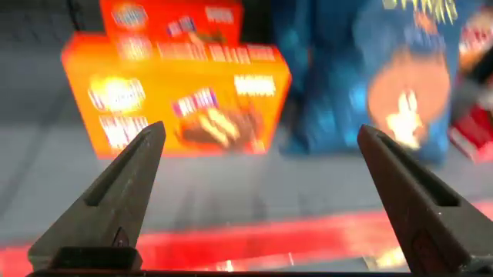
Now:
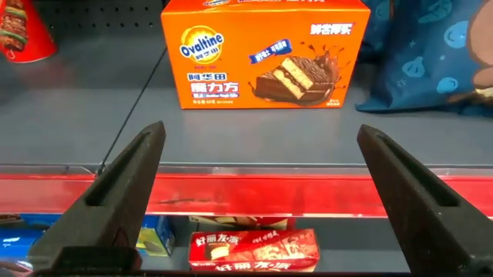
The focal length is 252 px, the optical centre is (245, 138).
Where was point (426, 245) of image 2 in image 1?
on the gripper
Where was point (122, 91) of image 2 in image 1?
[13, 129]
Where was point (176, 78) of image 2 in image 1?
[86, 122]
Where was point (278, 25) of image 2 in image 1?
[202, 79]
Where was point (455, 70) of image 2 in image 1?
[358, 127]
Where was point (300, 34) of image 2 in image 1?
[225, 89]
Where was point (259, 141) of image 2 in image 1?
[184, 194]
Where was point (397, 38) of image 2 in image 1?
[313, 89]
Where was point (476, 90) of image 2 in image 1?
hidden
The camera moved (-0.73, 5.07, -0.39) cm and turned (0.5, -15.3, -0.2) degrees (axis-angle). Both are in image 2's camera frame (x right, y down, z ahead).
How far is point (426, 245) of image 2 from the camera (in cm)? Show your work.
Same point in image 1: it moves with the camera, so can't triangulate
Depth ≈ 7.6 cm
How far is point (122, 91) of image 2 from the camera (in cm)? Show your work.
Same point in image 1: (13, 129)
Lens distortion: small
Corrected for the turn = (13, 129) rotated by (-0.5, 15.3, 0.2) degrees = (115, 132)
Parallax in y = 132 - 91 = 41 px
Pixels from centre = 132 - 138 = -6 px
Depth = (focal length × move down - pixels from centre × move ahead) / parallax = (252 × 5.07 - (-6) × (-0.39)) / 41 = (1277.64 - 2.34) / 41 = 1275.3 / 41 = 31.1 cm
